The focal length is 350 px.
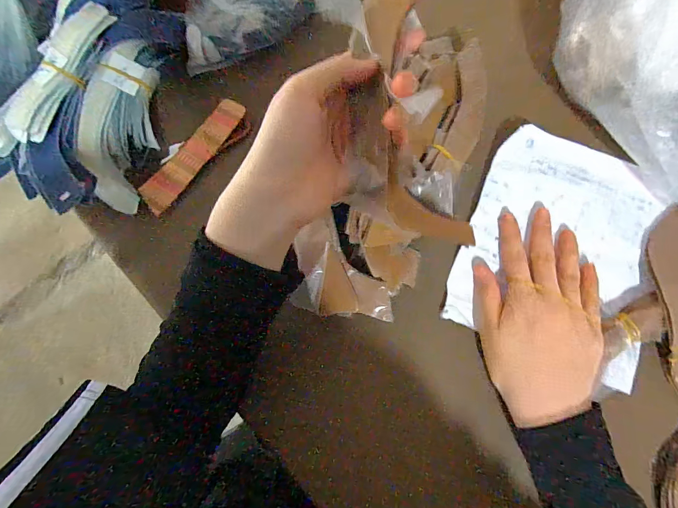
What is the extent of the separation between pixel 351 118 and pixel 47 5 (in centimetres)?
30.6

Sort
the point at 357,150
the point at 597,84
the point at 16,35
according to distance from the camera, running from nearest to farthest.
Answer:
1. the point at 357,150
2. the point at 597,84
3. the point at 16,35

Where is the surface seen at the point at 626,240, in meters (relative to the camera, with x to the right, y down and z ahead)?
(0.258, -0.012, 0.311)

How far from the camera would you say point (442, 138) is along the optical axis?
1.020ft

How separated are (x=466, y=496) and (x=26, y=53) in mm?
552

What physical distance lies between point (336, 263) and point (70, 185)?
238mm

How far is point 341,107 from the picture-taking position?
0.740 feet

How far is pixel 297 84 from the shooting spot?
0.674 feet

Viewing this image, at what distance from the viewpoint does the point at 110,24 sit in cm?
30.4

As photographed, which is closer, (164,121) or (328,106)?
(328,106)

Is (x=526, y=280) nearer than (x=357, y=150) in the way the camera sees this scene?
No

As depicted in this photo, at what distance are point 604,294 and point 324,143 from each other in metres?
0.279

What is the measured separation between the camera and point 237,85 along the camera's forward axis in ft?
1.169

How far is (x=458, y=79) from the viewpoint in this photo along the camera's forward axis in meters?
0.308

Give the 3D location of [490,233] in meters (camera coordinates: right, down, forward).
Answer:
(0.140, -0.019, 0.319)

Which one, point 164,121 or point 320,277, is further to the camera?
point 164,121

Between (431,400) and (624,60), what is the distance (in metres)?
0.307

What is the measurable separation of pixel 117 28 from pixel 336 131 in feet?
0.803

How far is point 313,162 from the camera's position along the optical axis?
0.226 m

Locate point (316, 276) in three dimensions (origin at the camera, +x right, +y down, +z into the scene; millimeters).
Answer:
(-19, 19, 296)

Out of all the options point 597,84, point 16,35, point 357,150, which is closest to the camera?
point 357,150

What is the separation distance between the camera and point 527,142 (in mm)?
321

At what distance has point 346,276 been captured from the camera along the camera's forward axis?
303mm
